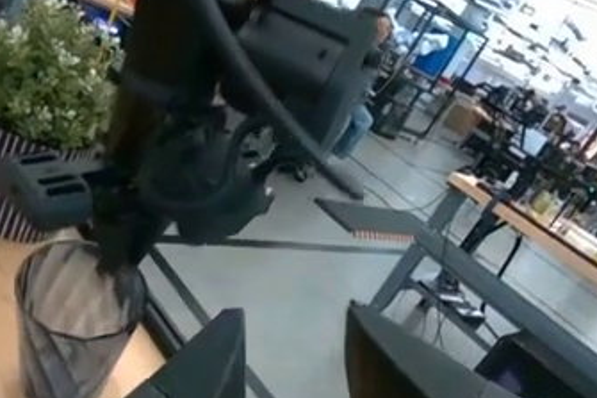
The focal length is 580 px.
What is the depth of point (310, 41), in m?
0.290
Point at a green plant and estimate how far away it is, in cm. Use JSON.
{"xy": [29, 111], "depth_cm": 51.8}
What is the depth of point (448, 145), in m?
4.953
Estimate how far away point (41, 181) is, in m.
0.317
